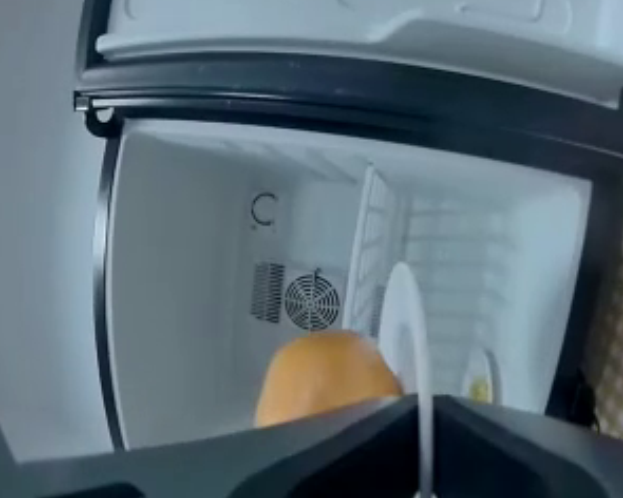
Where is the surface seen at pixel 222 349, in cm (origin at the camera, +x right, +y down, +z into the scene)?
(-13.6, 14.7, 49.1)

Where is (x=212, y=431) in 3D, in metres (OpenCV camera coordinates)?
(-0.145, 0.240, 0.419)

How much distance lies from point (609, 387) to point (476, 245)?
0.25m

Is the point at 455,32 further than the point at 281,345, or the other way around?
the point at 281,345

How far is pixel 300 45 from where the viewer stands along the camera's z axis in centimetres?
18.0

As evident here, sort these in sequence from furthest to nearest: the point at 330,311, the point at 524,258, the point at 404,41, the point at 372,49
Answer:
the point at 330,311
the point at 524,258
the point at 372,49
the point at 404,41

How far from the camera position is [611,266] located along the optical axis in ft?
0.62

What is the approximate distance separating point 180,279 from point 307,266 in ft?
0.55

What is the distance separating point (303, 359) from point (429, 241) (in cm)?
32.1

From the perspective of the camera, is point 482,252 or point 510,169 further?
point 482,252

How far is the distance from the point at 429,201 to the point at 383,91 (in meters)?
0.26

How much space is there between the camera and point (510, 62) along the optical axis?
0.13 meters

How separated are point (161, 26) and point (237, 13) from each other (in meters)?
0.06

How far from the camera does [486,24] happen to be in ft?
0.34

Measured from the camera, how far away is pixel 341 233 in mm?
447

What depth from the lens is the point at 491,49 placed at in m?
0.12

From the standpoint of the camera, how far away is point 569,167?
0.544 feet

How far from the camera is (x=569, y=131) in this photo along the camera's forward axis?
138mm

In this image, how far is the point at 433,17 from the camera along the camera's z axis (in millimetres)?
111

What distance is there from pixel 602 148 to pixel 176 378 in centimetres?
49.5

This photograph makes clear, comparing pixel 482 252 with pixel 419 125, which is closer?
pixel 419 125

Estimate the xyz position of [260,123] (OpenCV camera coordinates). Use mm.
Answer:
(-40, -91, 236)

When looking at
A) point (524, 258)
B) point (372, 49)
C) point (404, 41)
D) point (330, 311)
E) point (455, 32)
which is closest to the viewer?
point (455, 32)
